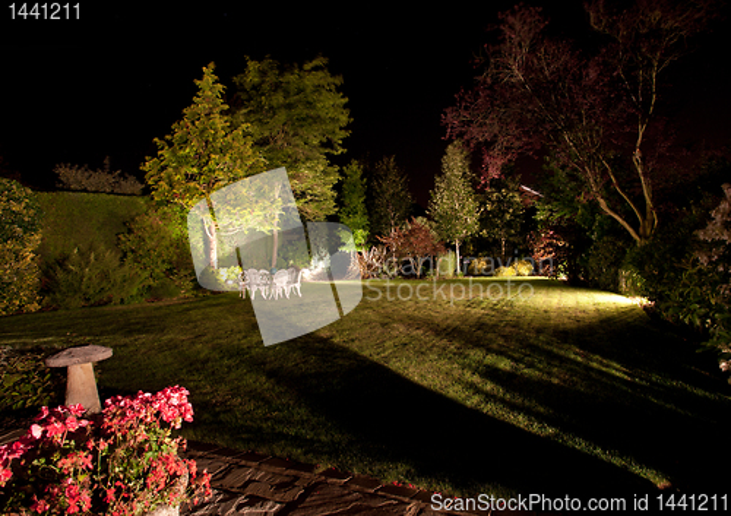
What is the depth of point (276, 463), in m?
2.438
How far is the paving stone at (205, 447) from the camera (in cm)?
266.4
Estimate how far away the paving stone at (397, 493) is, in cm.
212.6
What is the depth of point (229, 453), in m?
2.591
